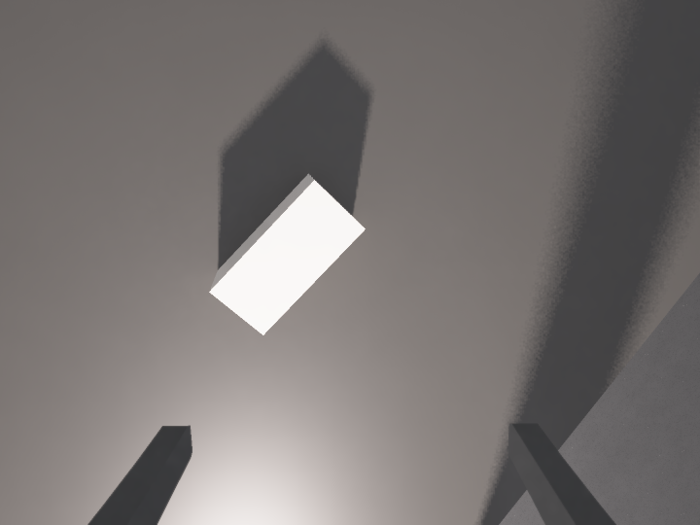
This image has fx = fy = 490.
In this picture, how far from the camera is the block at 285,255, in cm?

31.4

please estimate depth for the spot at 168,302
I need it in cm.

36.1

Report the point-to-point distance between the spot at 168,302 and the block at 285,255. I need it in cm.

11.0

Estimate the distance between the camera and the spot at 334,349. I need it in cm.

39.2

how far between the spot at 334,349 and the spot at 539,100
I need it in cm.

24.8

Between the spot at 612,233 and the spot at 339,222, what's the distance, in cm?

24.3

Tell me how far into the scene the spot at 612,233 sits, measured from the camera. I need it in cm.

40.4

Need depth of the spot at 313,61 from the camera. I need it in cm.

33.4

